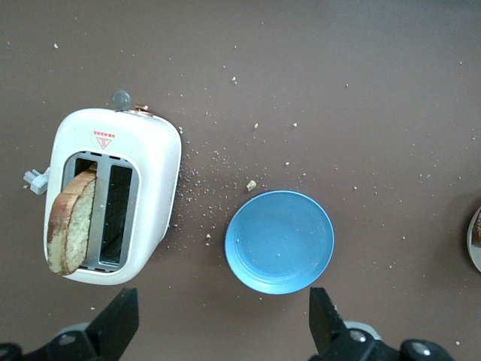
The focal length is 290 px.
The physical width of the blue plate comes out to 195 millimeters.
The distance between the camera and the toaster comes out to 338 millimeters.
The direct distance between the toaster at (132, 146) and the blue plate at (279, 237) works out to 315 millimeters.
